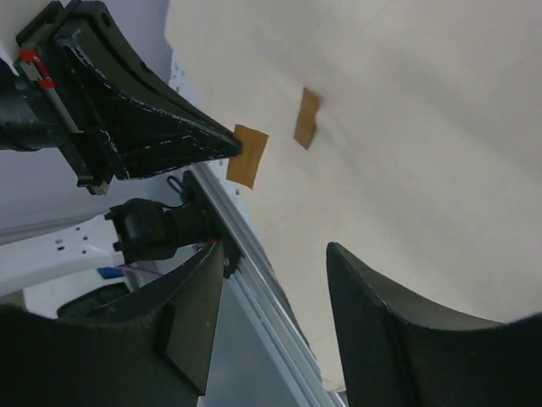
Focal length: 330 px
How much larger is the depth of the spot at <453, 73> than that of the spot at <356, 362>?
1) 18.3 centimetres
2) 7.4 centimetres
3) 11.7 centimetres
3) 11.7 centimetres
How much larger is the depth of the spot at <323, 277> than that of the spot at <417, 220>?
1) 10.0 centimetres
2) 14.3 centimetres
1) 10.0 centimetres
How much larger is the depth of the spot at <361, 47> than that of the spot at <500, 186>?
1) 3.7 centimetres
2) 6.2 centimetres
2) 6.2 centimetres
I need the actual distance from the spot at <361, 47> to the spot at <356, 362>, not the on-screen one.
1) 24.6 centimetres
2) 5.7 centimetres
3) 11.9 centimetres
1) 24.6 centimetres
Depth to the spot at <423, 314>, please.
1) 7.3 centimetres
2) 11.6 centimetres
1) 7.3 centimetres
